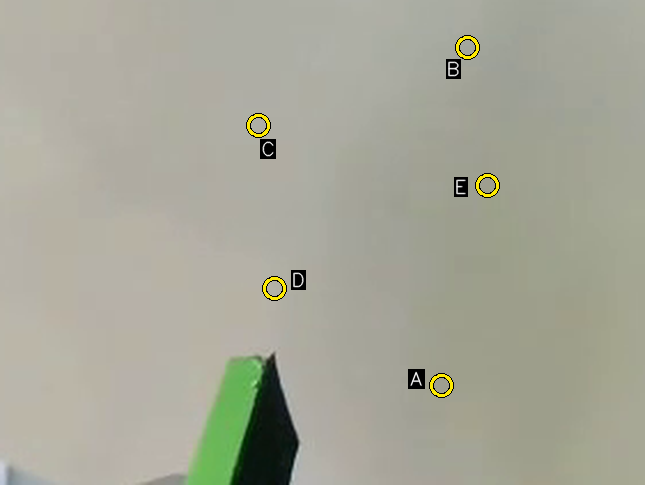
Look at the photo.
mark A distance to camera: 45 centimeters
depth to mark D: 44 centimeters
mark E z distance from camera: 40 centimeters
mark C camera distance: 41 centimeters
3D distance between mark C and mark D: 9 centimeters
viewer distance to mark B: 38 centimeters
